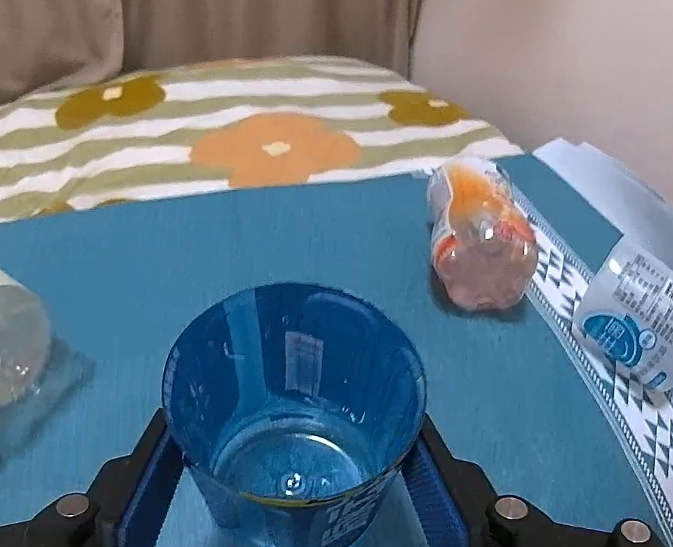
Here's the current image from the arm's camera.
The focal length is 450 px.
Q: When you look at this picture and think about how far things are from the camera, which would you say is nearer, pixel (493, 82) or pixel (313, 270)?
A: pixel (313, 270)
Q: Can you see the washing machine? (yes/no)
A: no
